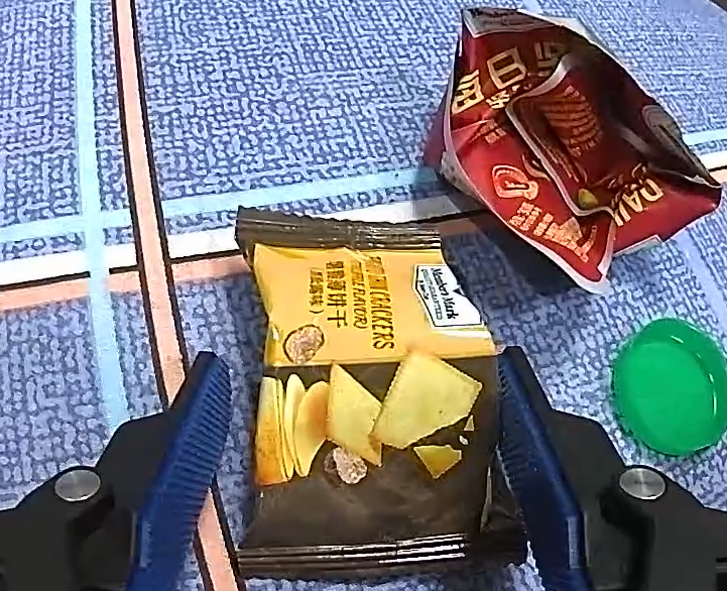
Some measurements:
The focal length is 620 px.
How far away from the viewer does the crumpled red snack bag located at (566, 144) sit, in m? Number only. 0.156
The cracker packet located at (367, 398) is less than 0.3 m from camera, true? yes
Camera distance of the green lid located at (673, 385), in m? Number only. 0.153
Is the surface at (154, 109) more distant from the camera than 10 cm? yes
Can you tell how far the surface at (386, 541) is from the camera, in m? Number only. 0.116
